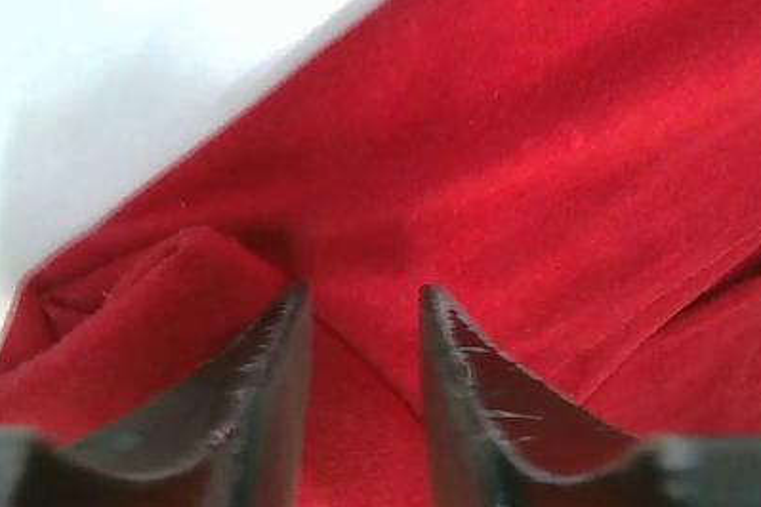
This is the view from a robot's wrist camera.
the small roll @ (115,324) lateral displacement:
Left 0.043 m.
